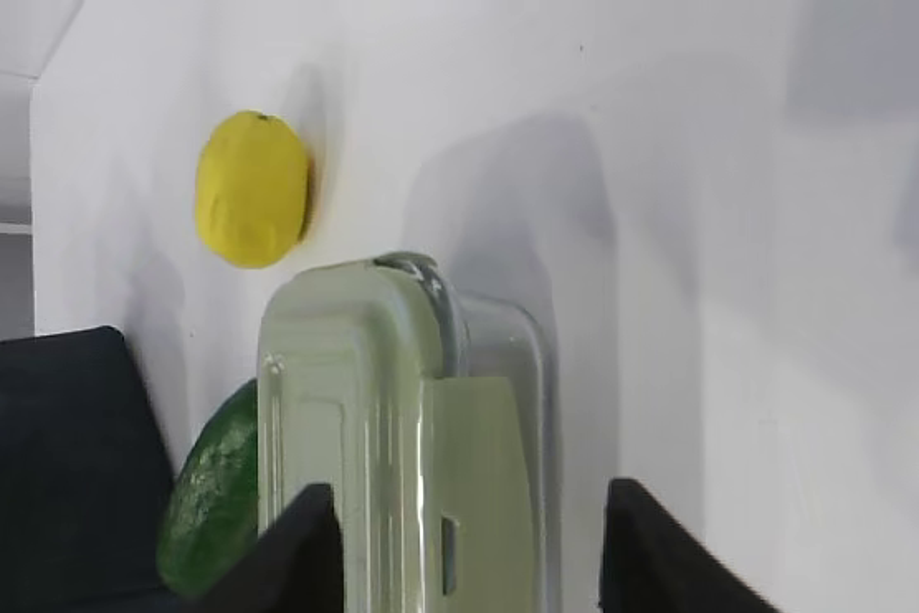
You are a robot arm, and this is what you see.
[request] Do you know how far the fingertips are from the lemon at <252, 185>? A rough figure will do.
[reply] 246 millimeters, roughly.
